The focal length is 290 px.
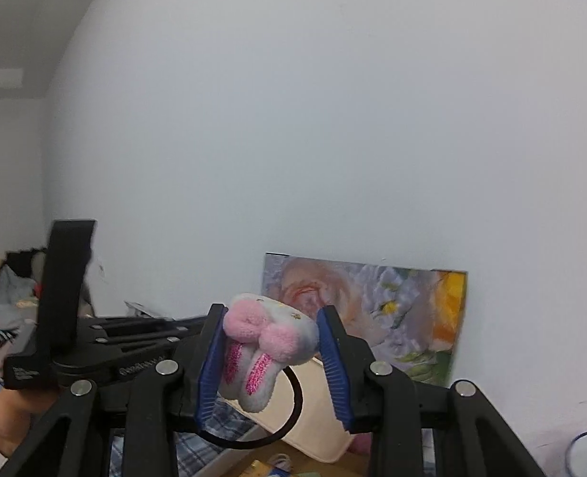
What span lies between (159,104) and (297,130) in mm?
428

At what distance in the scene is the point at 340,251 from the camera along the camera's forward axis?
0.40 m

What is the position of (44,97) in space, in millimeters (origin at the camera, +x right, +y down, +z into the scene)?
(-2337, -1363, 1771)

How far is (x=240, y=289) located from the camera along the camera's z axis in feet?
1.71

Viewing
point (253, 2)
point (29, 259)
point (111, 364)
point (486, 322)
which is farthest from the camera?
point (29, 259)

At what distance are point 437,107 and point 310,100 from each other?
0.18m

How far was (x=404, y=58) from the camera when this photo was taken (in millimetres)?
310

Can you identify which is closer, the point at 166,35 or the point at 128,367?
the point at 128,367

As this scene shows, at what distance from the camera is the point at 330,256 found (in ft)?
1.34

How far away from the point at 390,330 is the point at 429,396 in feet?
0.92

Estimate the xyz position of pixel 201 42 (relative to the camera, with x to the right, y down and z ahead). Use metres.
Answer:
(-0.192, -0.432, 0.513)

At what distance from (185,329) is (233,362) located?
121 millimetres

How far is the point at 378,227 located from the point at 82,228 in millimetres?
326

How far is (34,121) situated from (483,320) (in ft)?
10.78

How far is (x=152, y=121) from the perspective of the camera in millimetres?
644

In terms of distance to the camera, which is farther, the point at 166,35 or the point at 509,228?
the point at 166,35

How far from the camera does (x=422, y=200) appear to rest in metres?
0.33

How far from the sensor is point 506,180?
0.27 meters

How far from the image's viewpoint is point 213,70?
501 millimetres

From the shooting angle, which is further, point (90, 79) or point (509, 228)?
point (90, 79)

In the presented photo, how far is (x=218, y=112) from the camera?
50.6 cm

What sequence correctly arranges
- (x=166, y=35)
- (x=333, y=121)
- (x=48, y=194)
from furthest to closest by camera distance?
(x=48, y=194), (x=166, y=35), (x=333, y=121)

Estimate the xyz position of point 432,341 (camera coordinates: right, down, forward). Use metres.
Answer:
(0.161, 0.116, 0.294)
